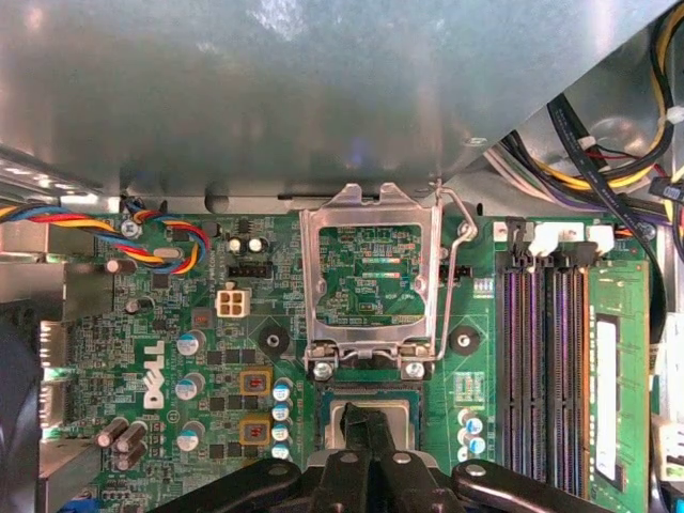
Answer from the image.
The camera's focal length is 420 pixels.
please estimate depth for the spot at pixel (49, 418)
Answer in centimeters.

15.7 cm

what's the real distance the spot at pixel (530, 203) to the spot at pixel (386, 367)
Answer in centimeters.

9.3 cm

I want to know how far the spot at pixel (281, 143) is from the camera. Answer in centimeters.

10.5 cm

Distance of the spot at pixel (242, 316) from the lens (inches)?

6.1 in

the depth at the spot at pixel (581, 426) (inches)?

6.4 in

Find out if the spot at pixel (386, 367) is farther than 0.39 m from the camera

Nope

